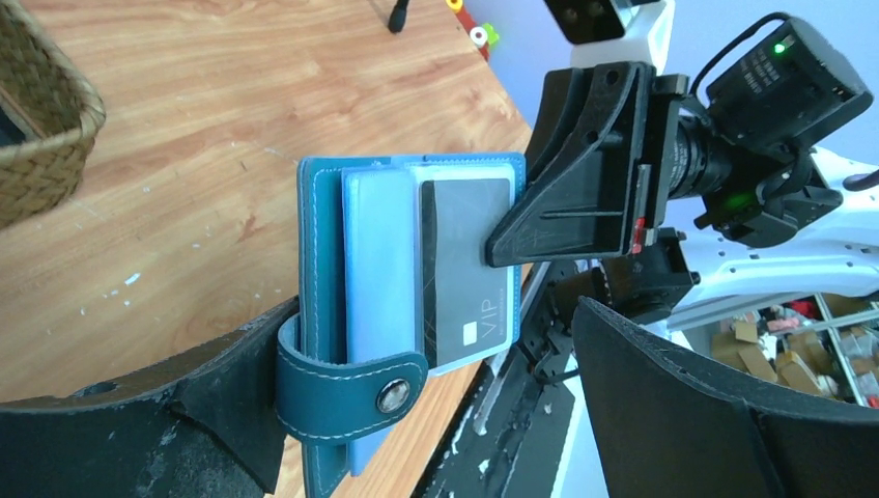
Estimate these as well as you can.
The remaining forward travel before the fingers are even with the grey credit card @ <468, 265> is 4.7 centimetres.
Measured from the fingertips, the snap strap @ <352, 389> is 5.2 centimetres away.
Distance from the fingertips to the card holder @ <367, 260>: 3.2 centimetres.
To grasp the grey credit card @ <468, 265>, the jaws have to slide right.
